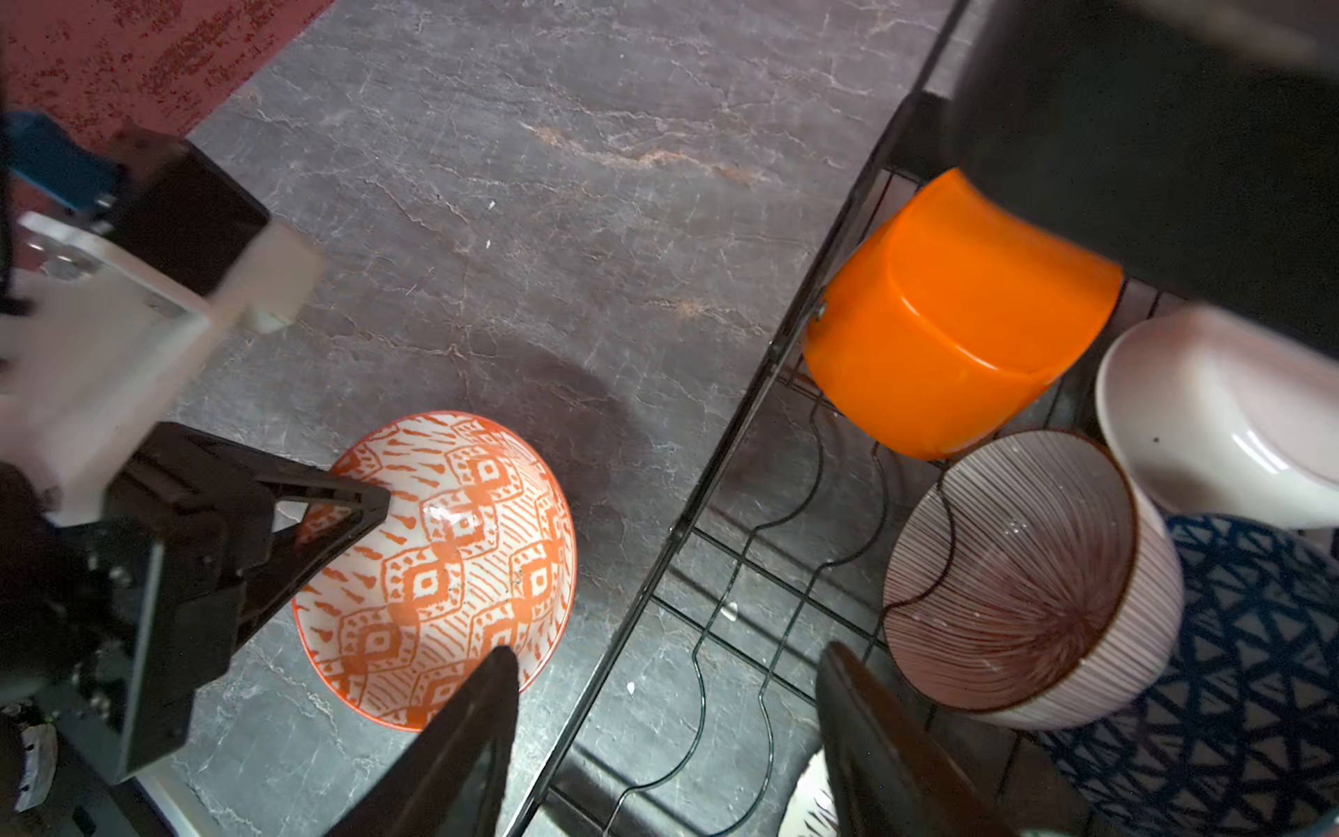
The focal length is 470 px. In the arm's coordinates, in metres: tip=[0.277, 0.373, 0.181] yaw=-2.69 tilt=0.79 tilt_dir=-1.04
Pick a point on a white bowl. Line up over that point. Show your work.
White bowl: pixel (1215, 396)
Going straight down, the gripper lands at: (685, 620)
Error right in the picture ≈ 0.222 m
Error up in the picture ≈ 0.087 m
Picture right, in the arm's axes = (cos(yaw), sin(yaw)) = (cos(-2.69), sin(-2.69)) = (-0.900, -0.436)
Picture up, in the arm's axes = (-sin(yaw), cos(yaw)) = (0.436, -0.900)
Move = error right × picture right + error up × picture up = 0.222 × (-0.900, -0.436) + 0.087 × (0.436, -0.900) = (-0.162, -0.175) m
New position = tip + move = (0.277, 0.373) + (-0.162, -0.175) = (0.115, 0.198) m
Length of the move = √((-0.162)² + (-0.175)²) = 0.238 m
Lined up already (within 0.02 m)? 0.238 ≥ 0.02, so no
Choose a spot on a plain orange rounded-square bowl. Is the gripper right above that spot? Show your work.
Plain orange rounded-square bowl: pixel (969, 303)
Going straight down, the gripper lands at: (685, 620)
Error right in the picture ≈ 0.113 m
Error up in the picture ≈ 0.113 m
Picture right, in the arm's axes = (cos(yaw), sin(yaw)) = (cos(-2.69), sin(-2.69)) = (-0.900, -0.436)
Picture up, in the arm's axes = (-sin(yaw), cos(yaw)) = (0.436, -0.900)
Move = error right × picture right + error up × picture up = 0.113 × (-0.900, -0.436) + 0.113 × (0.436, -0.900) = (-0.052, -0.151) m
New position = tip + move = (0.277, 0.373) + (-0.052, -0.151) = (0.225, 0.222) m
Length of the move = √((-0.052)² + (-0.151)²) = 0.160 m
Lined up (within 0.02 m)? 0.160 ≥ 0.02, so no
